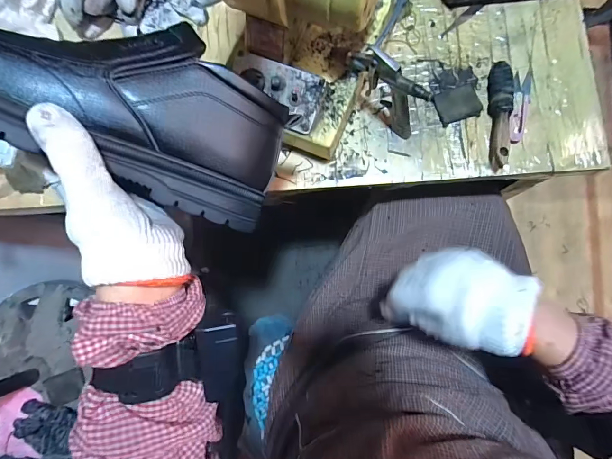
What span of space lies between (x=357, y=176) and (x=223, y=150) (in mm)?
220

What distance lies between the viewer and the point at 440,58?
470 mm

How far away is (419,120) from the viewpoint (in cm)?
46.1

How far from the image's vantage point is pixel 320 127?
0.414m

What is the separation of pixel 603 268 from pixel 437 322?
92.2 centimetres

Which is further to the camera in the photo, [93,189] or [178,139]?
[178,139]

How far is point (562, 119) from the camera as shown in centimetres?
44.6

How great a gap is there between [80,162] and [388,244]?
0.385 meters

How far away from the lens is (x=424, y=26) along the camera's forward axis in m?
0.477

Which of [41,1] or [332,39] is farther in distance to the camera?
[41,1]

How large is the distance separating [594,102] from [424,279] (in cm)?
37.7

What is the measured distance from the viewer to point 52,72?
231mm

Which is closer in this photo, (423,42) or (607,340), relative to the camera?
(607,340)

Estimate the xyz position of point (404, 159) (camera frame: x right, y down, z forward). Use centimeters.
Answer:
(13.3, -9.4, 45.7)

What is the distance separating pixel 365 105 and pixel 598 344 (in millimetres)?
367

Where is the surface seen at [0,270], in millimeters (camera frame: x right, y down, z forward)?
(-590, 78, 690)

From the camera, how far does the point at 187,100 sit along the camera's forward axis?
264 millimetres

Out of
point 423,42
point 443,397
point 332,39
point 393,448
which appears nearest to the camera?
point 393,448

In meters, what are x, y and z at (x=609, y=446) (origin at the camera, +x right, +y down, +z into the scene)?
(0.255, 0.182, 0.283)

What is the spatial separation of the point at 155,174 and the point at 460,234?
1.360ft

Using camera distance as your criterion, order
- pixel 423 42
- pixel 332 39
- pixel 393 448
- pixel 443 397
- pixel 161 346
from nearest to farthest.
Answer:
1. pixel 393 448
2. pixel 161 346
3. pixel 443 397
4. pixel 332 39
5. pixel 423 42

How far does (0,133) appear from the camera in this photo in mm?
218

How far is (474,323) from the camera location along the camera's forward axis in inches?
11.34
